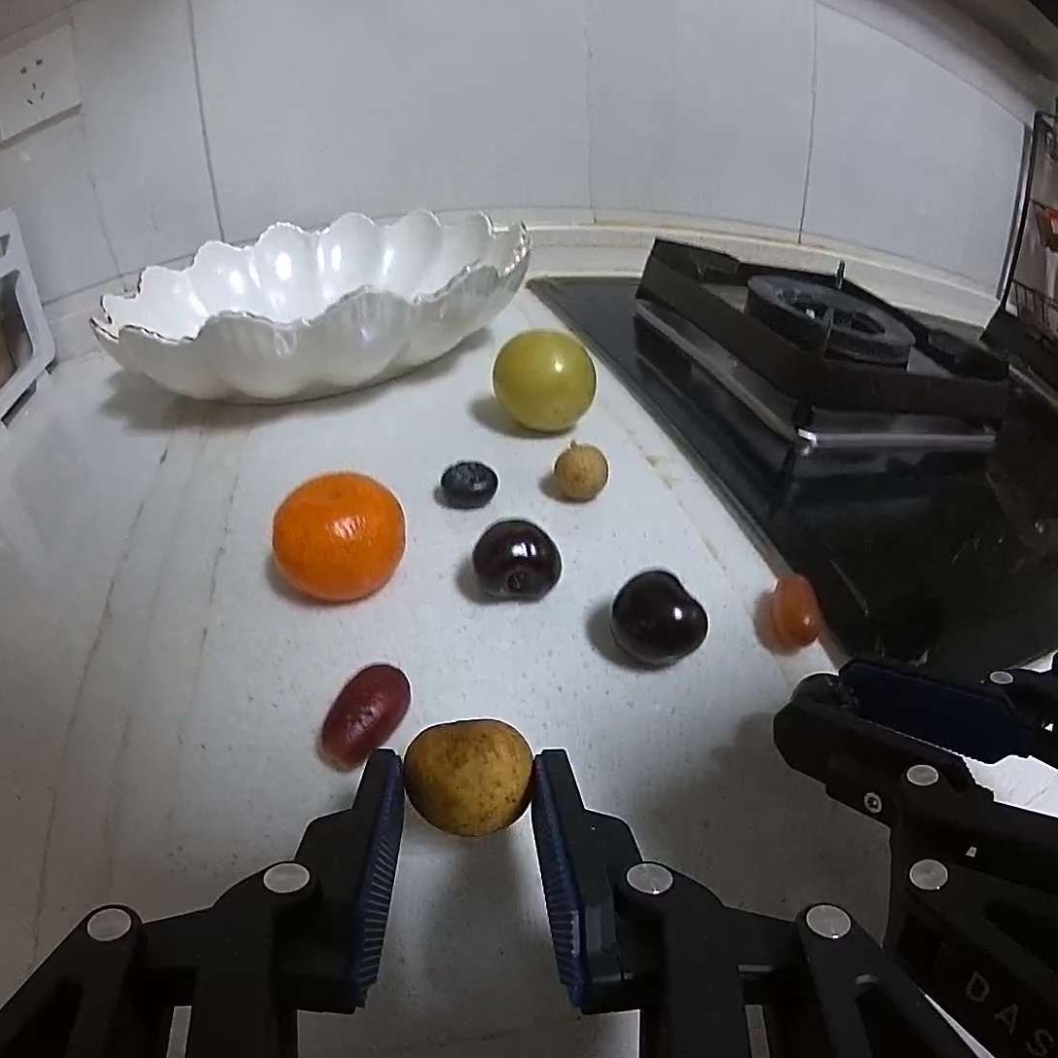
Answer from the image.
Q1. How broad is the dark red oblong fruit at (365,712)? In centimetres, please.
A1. 1.8 centimetres

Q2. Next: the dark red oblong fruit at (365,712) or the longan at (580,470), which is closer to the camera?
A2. the dark red oblong fruit

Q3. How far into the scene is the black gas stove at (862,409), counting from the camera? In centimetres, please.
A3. 24.2 centimetres

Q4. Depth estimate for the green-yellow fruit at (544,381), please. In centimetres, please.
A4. 24.5 centimetres

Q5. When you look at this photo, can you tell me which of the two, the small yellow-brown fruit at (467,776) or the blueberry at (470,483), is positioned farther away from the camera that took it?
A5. the blueberry

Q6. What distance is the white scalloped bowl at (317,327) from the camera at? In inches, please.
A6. 9.5 inches

